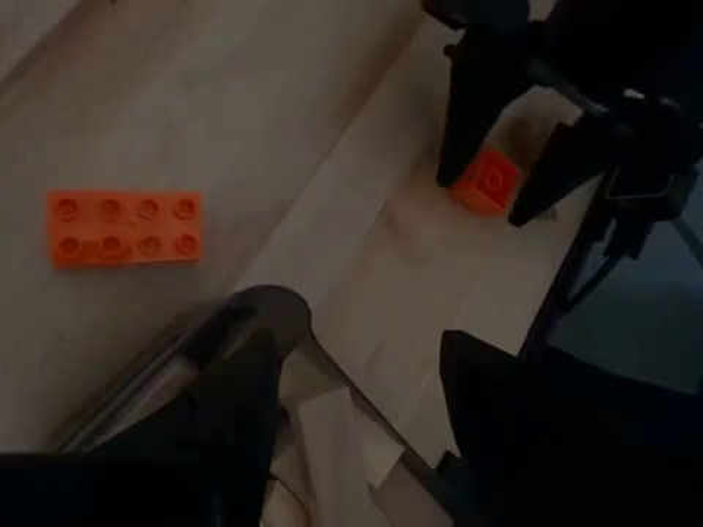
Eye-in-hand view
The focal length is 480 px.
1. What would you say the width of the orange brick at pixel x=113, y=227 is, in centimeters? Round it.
3 cm
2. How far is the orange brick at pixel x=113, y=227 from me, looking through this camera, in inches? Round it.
8 in
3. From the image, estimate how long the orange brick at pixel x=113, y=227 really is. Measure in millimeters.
63 mm
